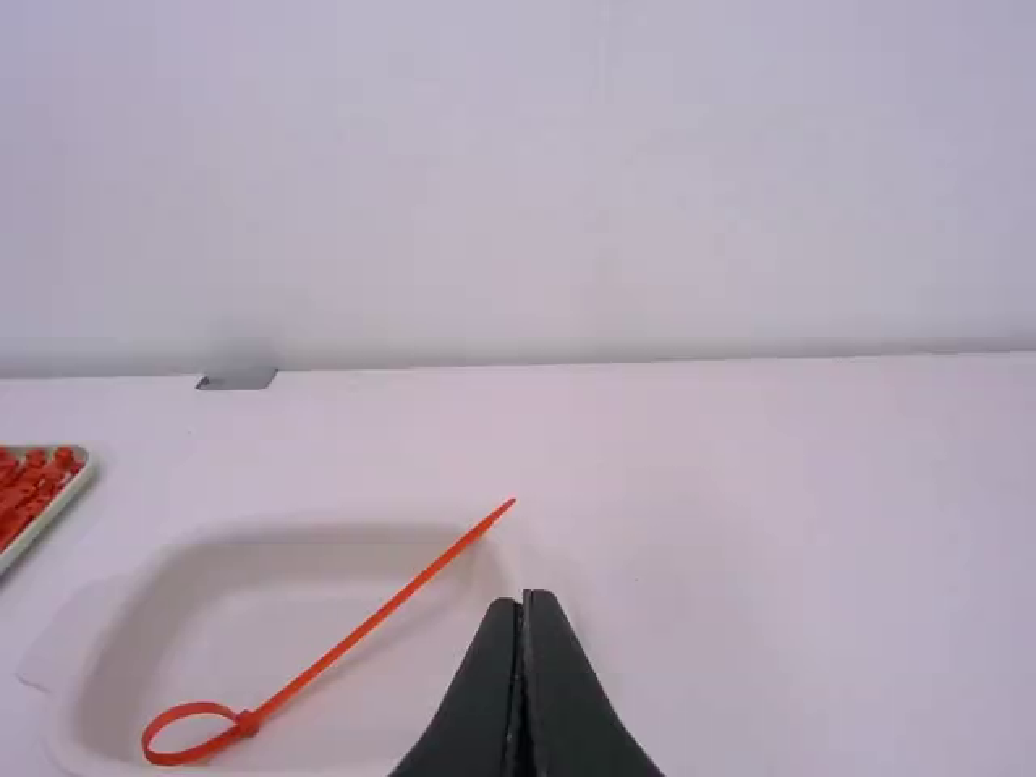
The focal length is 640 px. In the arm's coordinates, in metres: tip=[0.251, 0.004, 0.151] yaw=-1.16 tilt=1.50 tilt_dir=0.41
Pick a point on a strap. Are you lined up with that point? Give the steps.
Strap: at (246, 721)
Going straight down, the gripper lands: below the image
Offset right in the image ~ -0.127 m
Offset up in the image ~ 0.104 m
Image right, in the arm's axes = (cos(yaw), sin(yaw)) = (cos(-1.16), sin(-1.16)) = (0.399, -0.917)
Image up, in the arm's axes = (-sin(yaw), cos(yaw)) = (0.917, 0.399)
Move = offset right * image right + offset up * image up = -0.127 * (0.399, -0.917) + 0.104 * (0.917, 0.399) = (0.045, 0.158) m
Target = tip + move = (0.251, 0.004) + (0.045, 0.158) = (0.296, 0.162) m
Distance to move = sqrt(0.045**2 + 0.158**2) = 0.164 m
Lined up (within 0.02 m)? 0.164 >= 0.02, so no
